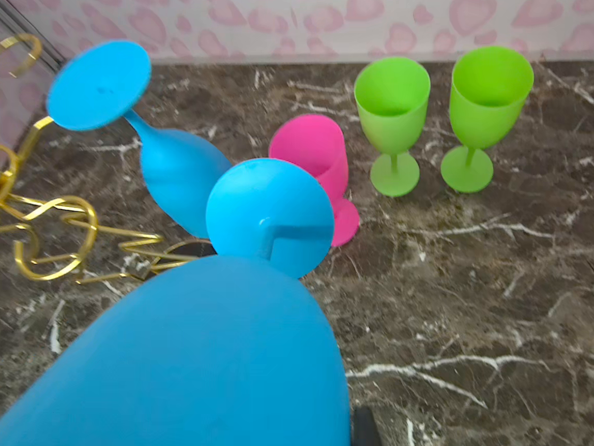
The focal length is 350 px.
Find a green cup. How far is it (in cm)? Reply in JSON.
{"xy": [392, 86], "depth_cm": 42.2}
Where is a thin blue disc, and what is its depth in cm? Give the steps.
Position in the image: (103, 79)
Edges: (49, 114), (149, 58)
Size in the image = √((149 - 49)² + (114 - 58)²) = 115 px
Real size ≈ 7.6 cm
Depth = focal length × real size / size in the image = 350 × 7.6 / 115 = 23.1 cm
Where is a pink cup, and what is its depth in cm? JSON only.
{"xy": [309, 142], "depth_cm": 40.9}
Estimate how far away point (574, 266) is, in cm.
44.3
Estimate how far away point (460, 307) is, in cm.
44.5
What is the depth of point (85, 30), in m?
0.724
